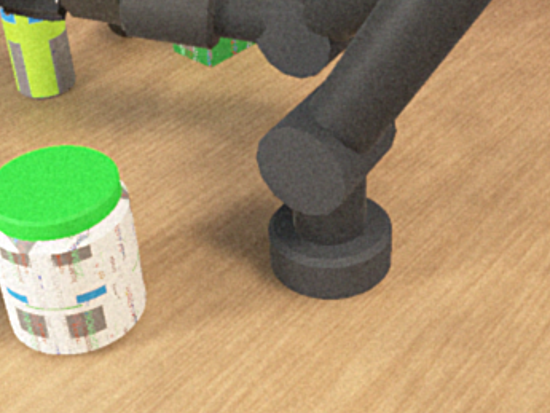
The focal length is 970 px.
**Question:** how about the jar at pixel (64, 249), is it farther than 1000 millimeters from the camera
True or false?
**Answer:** false

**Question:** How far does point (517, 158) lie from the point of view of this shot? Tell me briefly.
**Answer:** Depth: 758 millimeters.

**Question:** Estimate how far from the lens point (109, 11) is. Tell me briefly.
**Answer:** 723 millimeters from the camera.

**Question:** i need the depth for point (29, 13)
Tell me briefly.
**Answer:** Approximately 772 millimeters.

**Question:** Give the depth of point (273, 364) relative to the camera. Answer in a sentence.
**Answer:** I'd say 601 millimeters.

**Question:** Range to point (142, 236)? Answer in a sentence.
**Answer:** Point (142, 236) sits about 706 millimeters away.

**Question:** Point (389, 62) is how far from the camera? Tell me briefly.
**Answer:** 522 millimeters or so.

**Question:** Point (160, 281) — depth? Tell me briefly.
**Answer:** Roughly 667 millimeters from the viewpoint.

